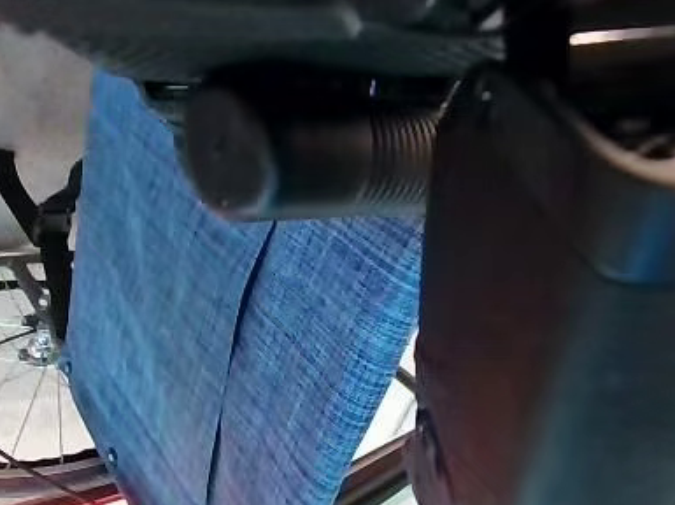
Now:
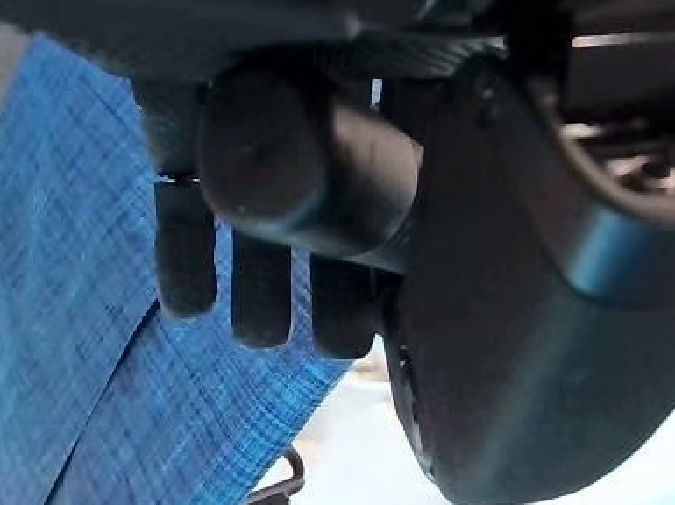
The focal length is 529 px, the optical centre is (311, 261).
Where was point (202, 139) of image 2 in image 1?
on the gripper
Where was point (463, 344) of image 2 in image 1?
on the gripper
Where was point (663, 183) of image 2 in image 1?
on the gripper
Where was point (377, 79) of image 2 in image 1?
on the gripper
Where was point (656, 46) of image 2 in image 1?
on the gripper
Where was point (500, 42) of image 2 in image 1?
on the gripper
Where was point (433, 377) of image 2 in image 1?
on the gripper
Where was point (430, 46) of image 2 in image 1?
on the gripper
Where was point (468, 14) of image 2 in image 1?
on the gripper
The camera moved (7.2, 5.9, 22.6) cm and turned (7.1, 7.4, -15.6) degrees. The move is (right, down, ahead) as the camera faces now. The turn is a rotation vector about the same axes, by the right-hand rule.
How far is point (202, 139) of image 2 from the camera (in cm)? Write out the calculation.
Same point in image 1: it moves with the camera, so can't triangulate
Depth ≈ 8.1 cm
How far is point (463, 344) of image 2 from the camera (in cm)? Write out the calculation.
Same point in image 1: it moves with the camera, so can't triangulate
Depth ≈ 6.5 cm
